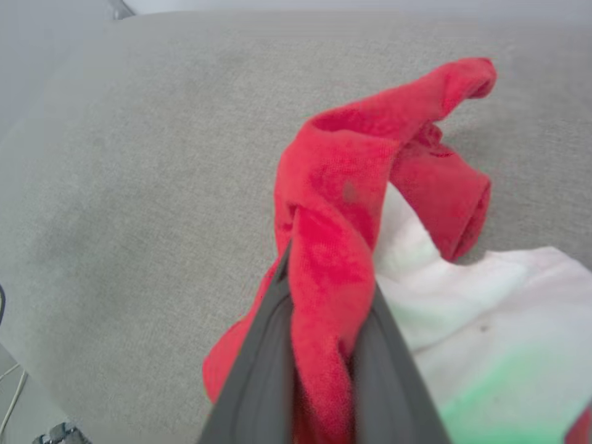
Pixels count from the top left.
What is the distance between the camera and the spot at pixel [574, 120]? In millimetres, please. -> About 200 millimetres
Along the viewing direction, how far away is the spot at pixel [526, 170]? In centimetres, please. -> About 19.5 centimetres
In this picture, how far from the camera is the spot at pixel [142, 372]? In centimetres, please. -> About 24.7 centimetres
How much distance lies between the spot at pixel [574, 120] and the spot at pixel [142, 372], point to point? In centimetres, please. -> About 38.4 centimetres
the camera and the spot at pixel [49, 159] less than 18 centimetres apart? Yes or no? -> No
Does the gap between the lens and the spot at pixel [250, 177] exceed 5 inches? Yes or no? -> Yes
